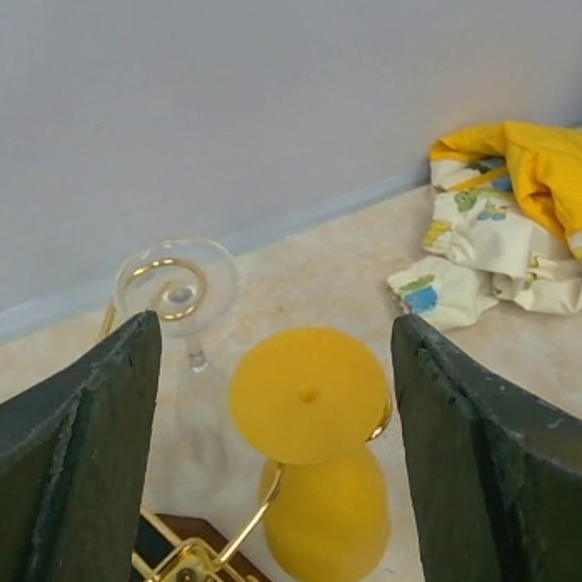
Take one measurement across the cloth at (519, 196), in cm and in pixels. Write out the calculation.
True size ≈ 20.1 cm
Edge pixels: (510, 121), (534, 310)
Size in pixels = √((534 − 510)² + (310 − 121)²) = 191 px
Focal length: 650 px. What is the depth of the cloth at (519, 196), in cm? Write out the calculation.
Distance = focal length × true size / size in pixels = 650 × 20.1 / 191 = 68.4 cm
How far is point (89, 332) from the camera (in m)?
0.647
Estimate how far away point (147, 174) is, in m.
0.618
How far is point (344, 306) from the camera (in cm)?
65.7
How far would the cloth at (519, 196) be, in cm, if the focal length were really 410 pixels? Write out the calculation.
Distance = focal length × true size / size in pixels = 410 × 20.1 / 191 = 43.1 cm
